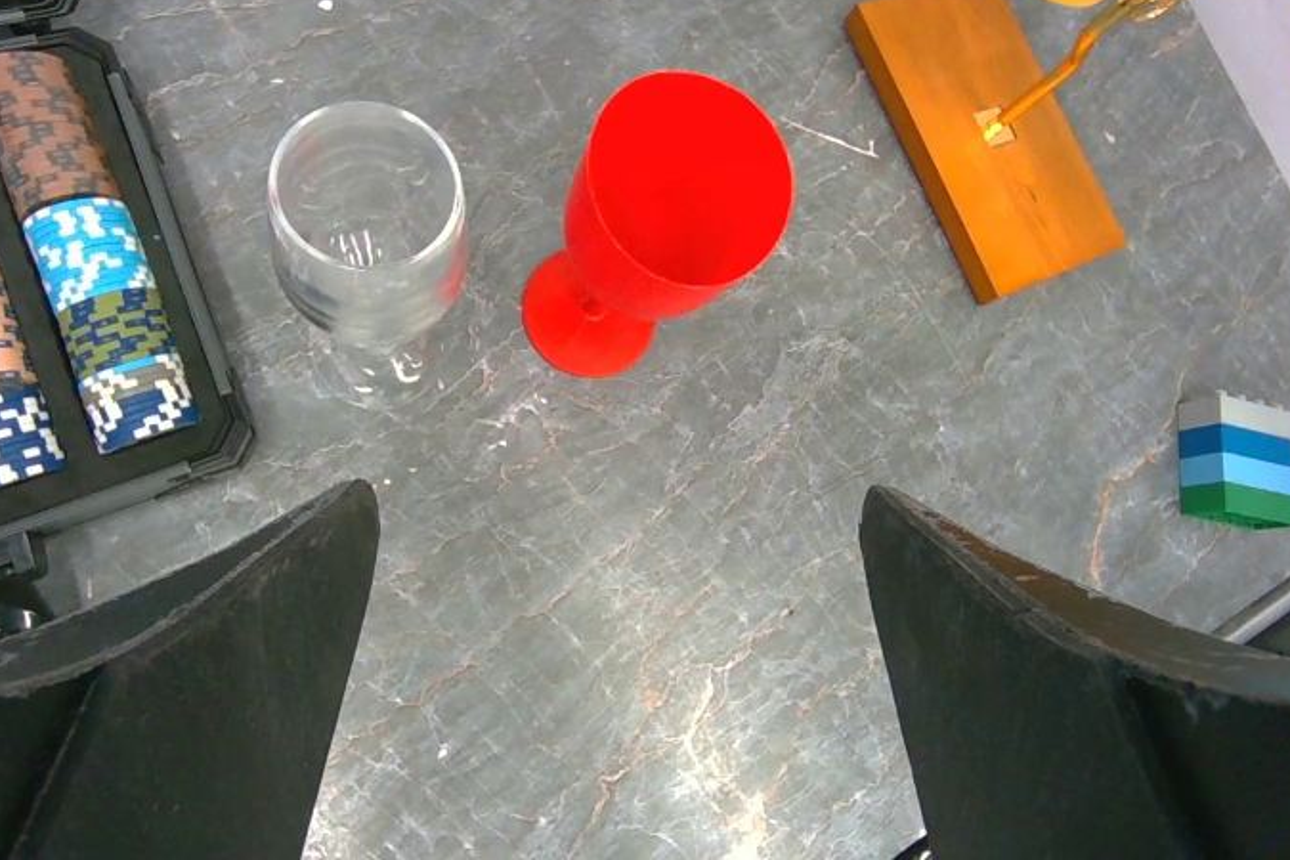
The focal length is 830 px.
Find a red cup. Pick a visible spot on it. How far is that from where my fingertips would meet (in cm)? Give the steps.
Where the fingertips would meet: pixel (621, 507), depth ≈ 14.9 cm
Red cup: pixel (683, 176), depth ≈ 35.4 cm
Forward = object depth - fingertip depth = 35.4 - 14.9 = 20.5 cm
Right of the fingertips ≈ 2.4 cm
Down from the fingertips ≈ -11.6 cm
Straight-line distance = √(forward² + right² + down²) = √(20.5² + 2.4² + (-11.6)²) = 23.7 cm
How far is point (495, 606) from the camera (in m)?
0.412
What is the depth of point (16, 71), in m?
0.338
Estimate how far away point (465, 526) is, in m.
0.416
